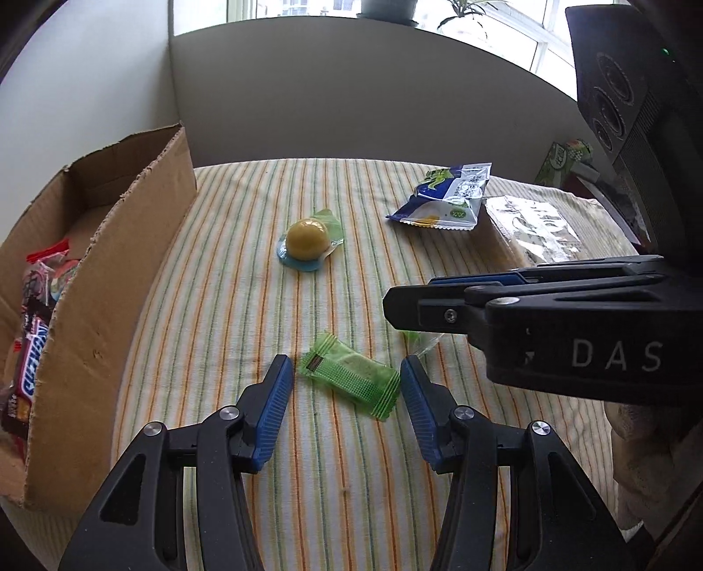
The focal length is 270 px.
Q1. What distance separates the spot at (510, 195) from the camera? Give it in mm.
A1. 247

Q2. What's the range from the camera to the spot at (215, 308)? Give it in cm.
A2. 13.5

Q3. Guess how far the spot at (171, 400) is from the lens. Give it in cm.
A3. 10.2

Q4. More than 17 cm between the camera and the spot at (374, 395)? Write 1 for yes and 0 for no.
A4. 0

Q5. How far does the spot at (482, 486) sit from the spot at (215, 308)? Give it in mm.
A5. 141

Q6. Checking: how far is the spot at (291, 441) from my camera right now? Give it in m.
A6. 0.100

